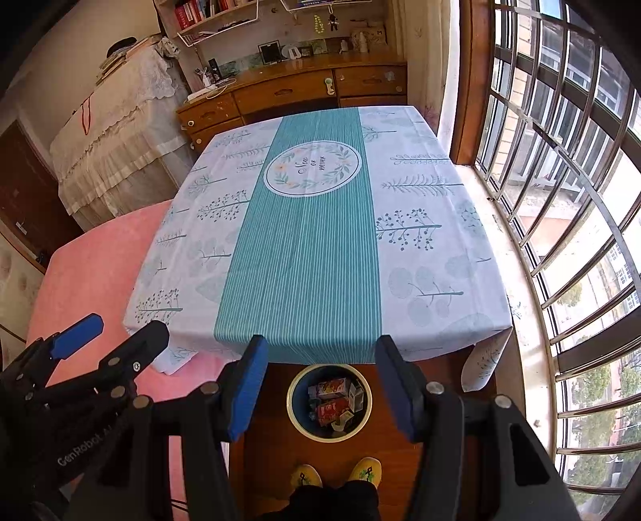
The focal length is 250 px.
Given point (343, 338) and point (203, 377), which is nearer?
point (343, 338)

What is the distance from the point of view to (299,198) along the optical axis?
42.2 cm

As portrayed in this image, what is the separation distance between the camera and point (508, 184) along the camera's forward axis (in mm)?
681

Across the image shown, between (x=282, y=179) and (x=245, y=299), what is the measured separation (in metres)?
0.26

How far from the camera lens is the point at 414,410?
67 millimetres

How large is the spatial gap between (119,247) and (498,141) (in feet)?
4.89

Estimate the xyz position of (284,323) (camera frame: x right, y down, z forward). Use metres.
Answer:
(-0.048, 0.061, 0.311)

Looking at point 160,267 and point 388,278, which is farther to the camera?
point 160,267

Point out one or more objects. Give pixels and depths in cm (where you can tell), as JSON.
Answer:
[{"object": "tablecloth", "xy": [312, 240], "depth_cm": 37.0}, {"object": "round bin", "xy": [329, 435]}]

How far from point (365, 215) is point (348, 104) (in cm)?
92.5

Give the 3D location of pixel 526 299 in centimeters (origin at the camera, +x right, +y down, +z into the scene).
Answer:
(64.8, 7.2, 57.1)

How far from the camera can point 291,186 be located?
0.44 meters

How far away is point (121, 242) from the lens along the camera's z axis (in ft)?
2.33

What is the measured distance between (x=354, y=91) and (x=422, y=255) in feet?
3.28

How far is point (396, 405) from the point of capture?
0.261ft

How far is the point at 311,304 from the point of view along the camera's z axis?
31.8 centimetres

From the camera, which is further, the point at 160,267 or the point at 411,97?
the point at 411,97

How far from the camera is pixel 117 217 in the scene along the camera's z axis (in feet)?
2.67
